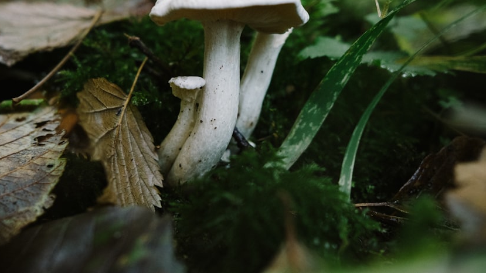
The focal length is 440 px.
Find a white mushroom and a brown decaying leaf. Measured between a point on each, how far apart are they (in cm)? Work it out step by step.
White mushroom: at (222, 55), depth ≈ 15.4 cm
Brown decaying leaf: at (120, 144), depth ≈ 15.1 cm
Offset across the image ≈ 4.6 cm
Depth offset = 15.4 − 15.1 = 0.3 cm
Straight-line distance = √(offset across the image² + depth offset²) = √(4.6² + 0.3²) = 4.6 cm
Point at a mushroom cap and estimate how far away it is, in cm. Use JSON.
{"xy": [233, 5], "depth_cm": 12.7}
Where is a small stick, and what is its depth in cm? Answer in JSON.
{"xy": [62, 60], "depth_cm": 19.2}
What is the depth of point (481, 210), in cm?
9.5
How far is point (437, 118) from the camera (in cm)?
18.9
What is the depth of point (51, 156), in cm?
14.7
